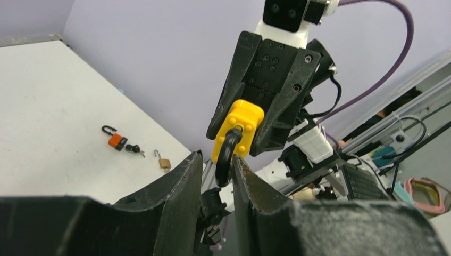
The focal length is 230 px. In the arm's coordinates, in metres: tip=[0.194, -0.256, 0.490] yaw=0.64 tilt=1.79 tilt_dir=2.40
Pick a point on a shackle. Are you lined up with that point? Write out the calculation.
Shackle: at (227, 154)
Going straight down, the gripper lands at: (216, 157)
Gap right in the picture ≈ 0.000 m
Gap up in the picture ≈ -0.009 m
Picture right, in the arm's axes = (cos(yaw), sin(yaw)) = (cos(0.64), sin(0.64)) = (0.802, 0.597)
Picture up, in the arm's axes = (-sin(yaw), cos(yaw)) = (-0.597, 0.802)
Move = gap right × picture right + gap up × picture up = 0.000 × (0.802, 0.597) + (-0.009) × (-0.597, 0.802) = (0.005, -0.007) m
New position = tip + move = (0.194, -0.256) + (0.005, -0.007) = (0.199, -0.263) m
Length of the move = √(0.005² + (-0.007)²) = 0.009 m
Lined up (within 0.02 m)? 0.009 < 0.02, so yes
